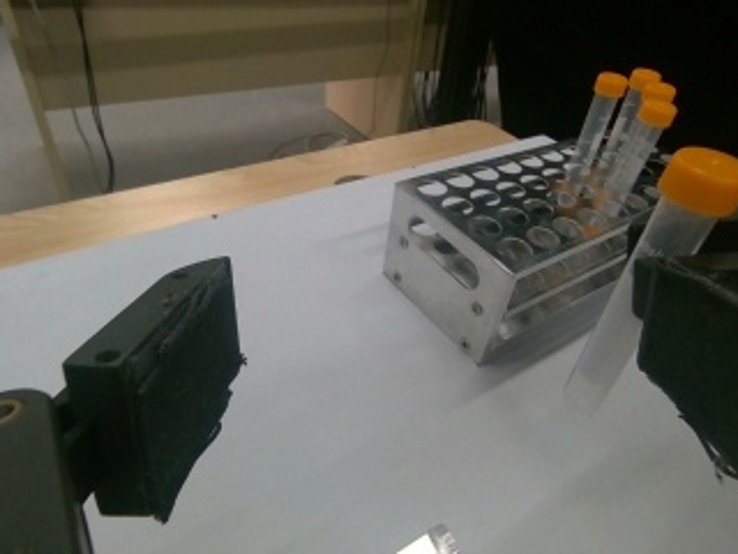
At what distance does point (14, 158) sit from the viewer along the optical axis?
5.882 feet

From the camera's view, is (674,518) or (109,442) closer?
(109,442)

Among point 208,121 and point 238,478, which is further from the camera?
point 208,121

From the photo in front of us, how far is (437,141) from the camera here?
0.589m

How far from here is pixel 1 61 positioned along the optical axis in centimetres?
249.8

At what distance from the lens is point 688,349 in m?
0.087

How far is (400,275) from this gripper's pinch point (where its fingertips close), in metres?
0.233

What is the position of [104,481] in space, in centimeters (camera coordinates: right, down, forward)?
(-3.6, 2.8, 6.9)

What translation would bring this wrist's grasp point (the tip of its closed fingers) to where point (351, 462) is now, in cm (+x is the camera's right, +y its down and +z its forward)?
(-2.2, 8.9, 13.5)

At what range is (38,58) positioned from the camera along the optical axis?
1.231 m

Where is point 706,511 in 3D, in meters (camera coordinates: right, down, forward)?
(0.167, 0.115, 0.239)

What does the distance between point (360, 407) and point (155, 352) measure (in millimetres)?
211

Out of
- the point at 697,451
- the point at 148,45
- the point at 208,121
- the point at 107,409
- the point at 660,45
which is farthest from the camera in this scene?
the point at 208,121

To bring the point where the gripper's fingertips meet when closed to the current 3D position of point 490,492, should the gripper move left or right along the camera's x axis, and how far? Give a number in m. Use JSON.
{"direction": "right", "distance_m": 0.045}

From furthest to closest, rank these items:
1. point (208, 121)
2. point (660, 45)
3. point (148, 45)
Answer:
point (208, 121) > point (148, 45) > point (660, 45)

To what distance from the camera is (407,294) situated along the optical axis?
34.3 centimetres

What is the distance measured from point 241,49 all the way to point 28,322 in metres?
1.364

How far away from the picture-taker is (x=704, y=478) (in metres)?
0.252

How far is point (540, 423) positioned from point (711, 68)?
1.024 metres

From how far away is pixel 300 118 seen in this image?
2.293 meters

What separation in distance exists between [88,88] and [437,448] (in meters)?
1.399

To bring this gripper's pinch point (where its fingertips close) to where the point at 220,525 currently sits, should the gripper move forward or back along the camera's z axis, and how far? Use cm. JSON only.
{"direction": "forward", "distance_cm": 10.7}

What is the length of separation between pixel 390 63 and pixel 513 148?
133.1 centimetres

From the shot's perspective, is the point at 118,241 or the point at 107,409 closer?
the point at 107,409

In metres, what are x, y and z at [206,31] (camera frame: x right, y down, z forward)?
(-0.447, -0.678, 1.390)

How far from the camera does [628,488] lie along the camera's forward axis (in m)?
0.245

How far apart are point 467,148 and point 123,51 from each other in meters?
1.135
